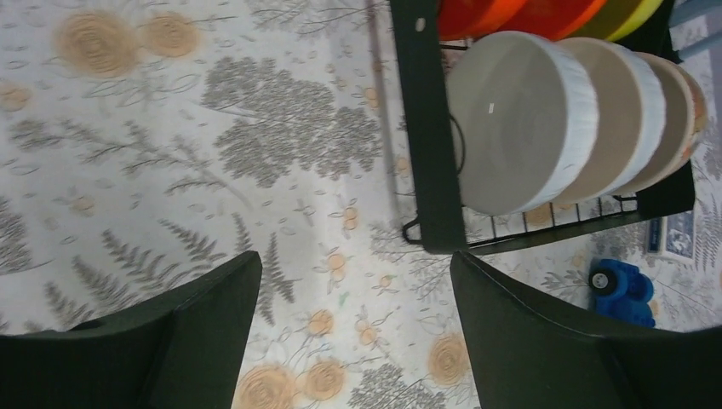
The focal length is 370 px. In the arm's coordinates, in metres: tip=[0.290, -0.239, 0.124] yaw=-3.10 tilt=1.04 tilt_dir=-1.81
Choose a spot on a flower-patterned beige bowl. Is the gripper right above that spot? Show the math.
Flower-patterned beige bowl: pixel (680, 135)
Where the gripper would land: (288, 251)
Offset right in the image: about 0.246 m
Offset up in the image: about 0.082 m
Image right, in the arm's axes = (cos(yaw), sin(yaw)) = (cos(-3.10), sin(-3.10)) = (-0.999, -0.042)
Image up, in the arm's axes = (-sin(yaw), cos(yaw)) = (0.042, -0.999)
Move = offset right * image right + offset up * image up = 0.246 * (-0.999, -0.042) + 0.082 * (0.042, -0.999) = (-0.242, -0.092) m
Target = tip + move = (0.290, -0.239) + (-0.242, -0.092) = (0.048, -0.331) m
Distance to move = sqrt((-0.242)^2 + (-0.092)^2) = 0.259 m
Lined up (within 0.02 m)? 0.259 >= 0.02, so no
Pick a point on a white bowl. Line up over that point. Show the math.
White bowl: pixel (522, 97)
Where the gripper would land: (288, 251)
Offset right in the image: about 0.123 m
Offset up in the image: about 0.098 m
Image right, in the arm's axes = (cos(yaw), sin(yaw)) = (cos(-3.10), sin(-3.10)) = (-0.999, -0.042)
Image up, in the arm's axes = (-sin(yaw), cos(yaw)) = (0.042, -0.999)
Move = offset right * image right + offset up * image up = 0.123 * (-0.999, -0.042) + 0.098 * (0.042, -0.999) = (-0.119, -0.103) m
Target = tip + move = (0.290, -0.239) + (-0.119, -0.103) = (0.171, -0.342) m
Distance to move = sqrt((-0.119)^2 + (-0.103)^2) = 0.157 m
Lined up before the move (within 0.02 m)? 0.157 >= 0.02, so no
